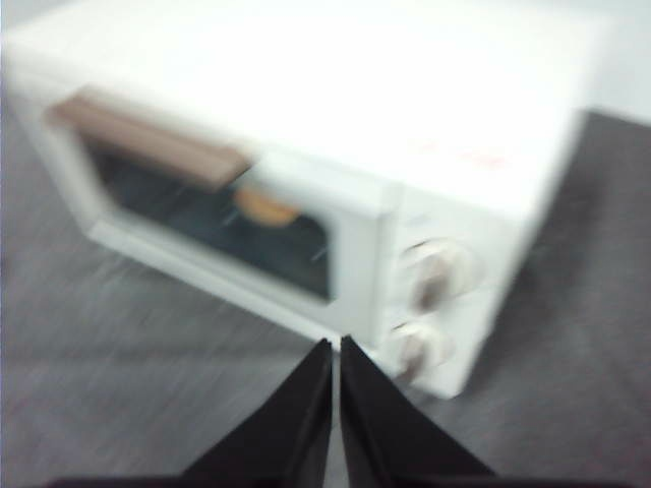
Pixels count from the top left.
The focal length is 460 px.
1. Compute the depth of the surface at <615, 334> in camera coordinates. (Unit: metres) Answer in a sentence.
From the viewpoint of this photo, the surface at <615, 334> is 0.383 m away.
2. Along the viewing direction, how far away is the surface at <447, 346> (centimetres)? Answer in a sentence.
The distance between the lens and the surface at <447, 346> is 27.9 cm.
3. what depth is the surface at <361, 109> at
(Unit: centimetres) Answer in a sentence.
The surface at <361, 109> appears at a camera distance of 24.4 cm.
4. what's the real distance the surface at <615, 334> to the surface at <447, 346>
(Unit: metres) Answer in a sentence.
The 3D distance between the surface at <615, 334> and the surface at <447, 346> comes to 0.196 m.
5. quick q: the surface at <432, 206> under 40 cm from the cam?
yes
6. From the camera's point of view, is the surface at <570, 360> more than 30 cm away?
yes
